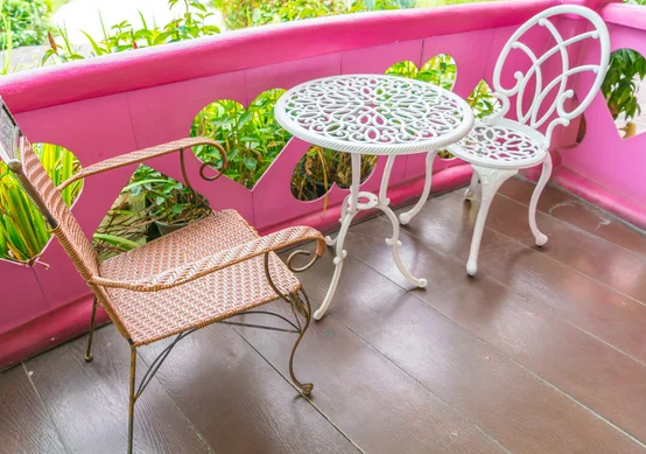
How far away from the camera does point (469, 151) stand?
188cm

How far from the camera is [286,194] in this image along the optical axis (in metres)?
1.97

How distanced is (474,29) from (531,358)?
1364 millimetres

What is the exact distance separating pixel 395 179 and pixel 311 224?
0.52 m

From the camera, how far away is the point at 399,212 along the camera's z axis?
2302 mm

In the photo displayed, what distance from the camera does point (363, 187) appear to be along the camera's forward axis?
2.19 m

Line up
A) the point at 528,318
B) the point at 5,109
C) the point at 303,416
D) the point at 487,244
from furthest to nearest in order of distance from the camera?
the point at 487,244
the point at 528,318
the point at 303,416
the point at 5,109

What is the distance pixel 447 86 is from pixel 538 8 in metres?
0.51

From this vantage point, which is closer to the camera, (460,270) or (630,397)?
(630,397)

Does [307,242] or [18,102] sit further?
[307,242]

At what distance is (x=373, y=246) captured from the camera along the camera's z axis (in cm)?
207

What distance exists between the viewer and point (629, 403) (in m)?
1.50

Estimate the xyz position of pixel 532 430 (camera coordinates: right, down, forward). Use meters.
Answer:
(0.60, 0.58, 1.41)

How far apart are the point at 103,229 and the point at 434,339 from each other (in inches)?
51.9

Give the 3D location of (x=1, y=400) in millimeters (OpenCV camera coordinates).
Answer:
(-946, 511, 1438)

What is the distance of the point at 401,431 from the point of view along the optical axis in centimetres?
140

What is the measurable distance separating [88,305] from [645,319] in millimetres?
1983

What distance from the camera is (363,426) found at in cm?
140

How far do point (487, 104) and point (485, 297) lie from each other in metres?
1.00

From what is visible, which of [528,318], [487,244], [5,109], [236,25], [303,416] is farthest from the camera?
[236,25]

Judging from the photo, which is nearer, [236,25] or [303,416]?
[303,416]

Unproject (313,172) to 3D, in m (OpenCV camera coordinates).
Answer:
(-0.04, -0.25, 2.20)

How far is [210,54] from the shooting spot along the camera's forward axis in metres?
1.51
